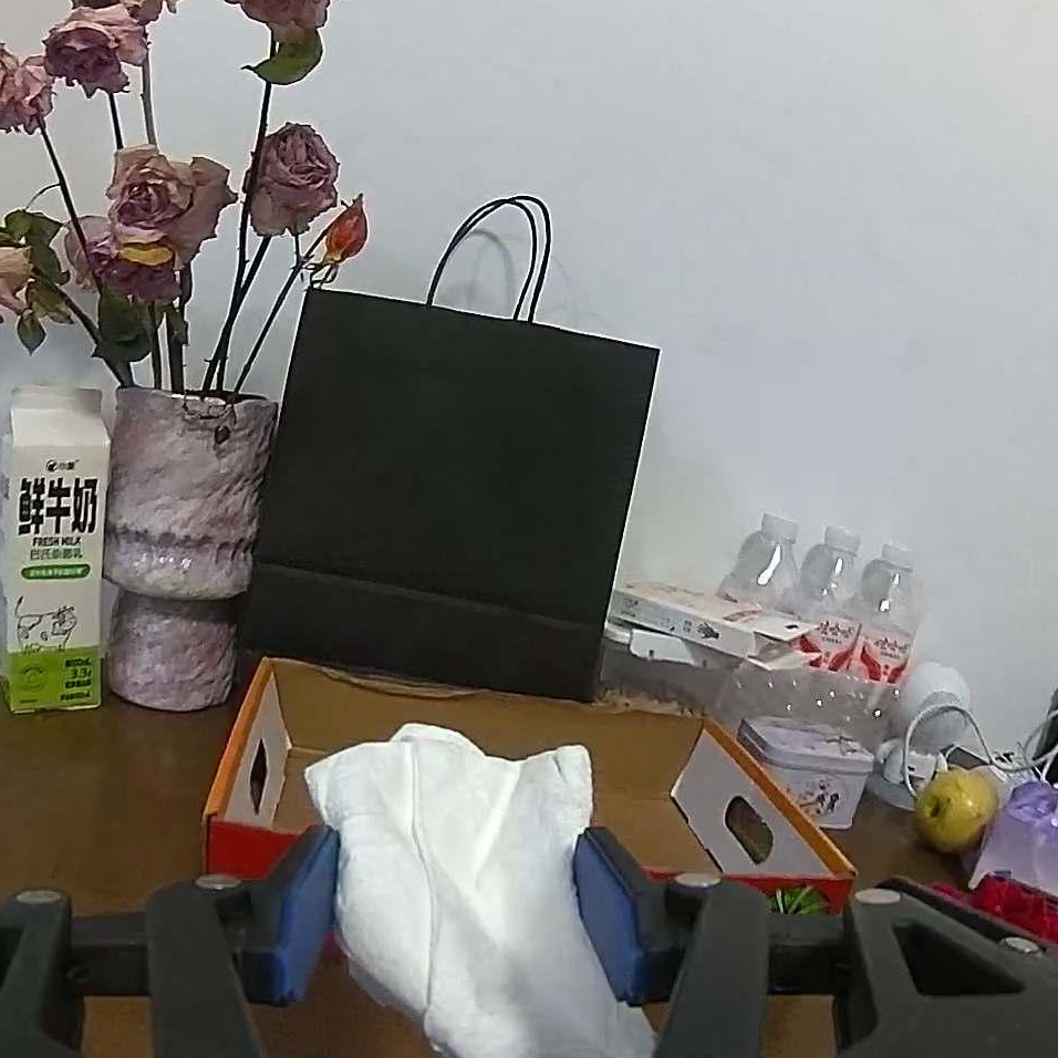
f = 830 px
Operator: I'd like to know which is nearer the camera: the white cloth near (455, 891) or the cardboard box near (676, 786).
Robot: the white cloth
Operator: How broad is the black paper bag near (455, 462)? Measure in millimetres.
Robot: 251 millimetres
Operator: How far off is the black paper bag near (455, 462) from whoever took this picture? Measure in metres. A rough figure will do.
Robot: 0.56 metres
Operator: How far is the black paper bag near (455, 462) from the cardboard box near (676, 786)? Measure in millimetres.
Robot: 294 millimetres
